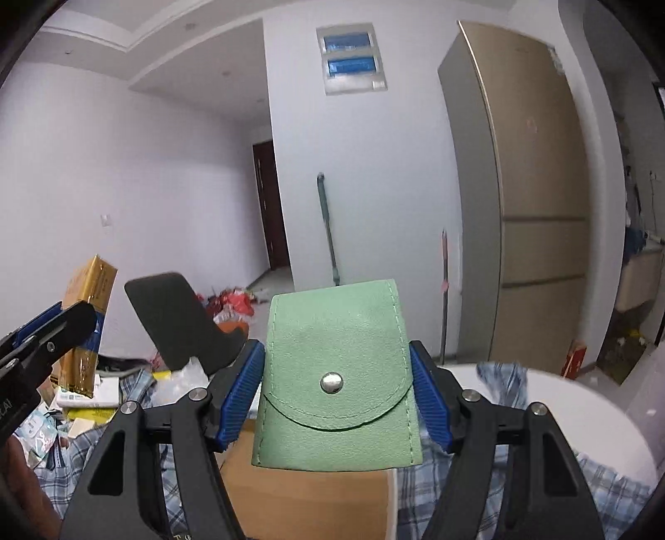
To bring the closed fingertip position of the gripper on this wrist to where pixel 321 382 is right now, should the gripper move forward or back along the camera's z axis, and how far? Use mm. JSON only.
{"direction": "back", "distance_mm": 27}

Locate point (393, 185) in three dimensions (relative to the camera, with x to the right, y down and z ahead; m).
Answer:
(0.317, -0.471, 1.218)

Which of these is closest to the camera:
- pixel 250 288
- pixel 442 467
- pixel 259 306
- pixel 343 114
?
pixel 442 467

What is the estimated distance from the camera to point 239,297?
2415 mm

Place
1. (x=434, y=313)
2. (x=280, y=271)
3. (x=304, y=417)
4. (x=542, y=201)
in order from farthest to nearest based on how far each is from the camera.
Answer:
(x=280, y=271)
(x=434, y=313)
(x=542, y=201)
(x=304, y=417)

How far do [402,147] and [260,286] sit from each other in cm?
285.2

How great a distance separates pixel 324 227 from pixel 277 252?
3017 mm

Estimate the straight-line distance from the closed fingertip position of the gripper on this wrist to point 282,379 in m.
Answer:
0.03

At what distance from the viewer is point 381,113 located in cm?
110.7

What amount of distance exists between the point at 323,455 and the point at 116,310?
6.490ft

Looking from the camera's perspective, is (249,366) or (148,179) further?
(148,179)

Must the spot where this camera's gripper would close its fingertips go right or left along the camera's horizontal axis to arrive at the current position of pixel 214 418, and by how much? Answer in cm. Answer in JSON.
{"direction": "left", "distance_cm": 3.9}

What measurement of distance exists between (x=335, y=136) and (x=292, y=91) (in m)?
0.38

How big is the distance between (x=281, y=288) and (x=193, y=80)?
2732 mm

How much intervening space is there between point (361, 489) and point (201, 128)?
3318 millimetres

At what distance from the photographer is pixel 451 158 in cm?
112.4

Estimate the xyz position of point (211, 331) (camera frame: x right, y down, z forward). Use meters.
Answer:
(-0.514, 0.233, 0.998)

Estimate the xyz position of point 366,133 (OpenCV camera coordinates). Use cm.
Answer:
(18.0, -73.6, 115.5)

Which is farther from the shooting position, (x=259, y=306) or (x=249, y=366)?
(x=259, y=306)

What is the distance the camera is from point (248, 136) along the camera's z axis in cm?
357.1

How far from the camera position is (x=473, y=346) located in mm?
1152

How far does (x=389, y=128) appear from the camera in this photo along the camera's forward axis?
1127mm

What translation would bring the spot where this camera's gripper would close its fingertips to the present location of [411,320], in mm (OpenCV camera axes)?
(459, 211, 1280)

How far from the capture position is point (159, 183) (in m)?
1.80

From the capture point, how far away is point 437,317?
1.38 metres

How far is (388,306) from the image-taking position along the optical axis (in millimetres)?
123

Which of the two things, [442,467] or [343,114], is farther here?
[343,114]
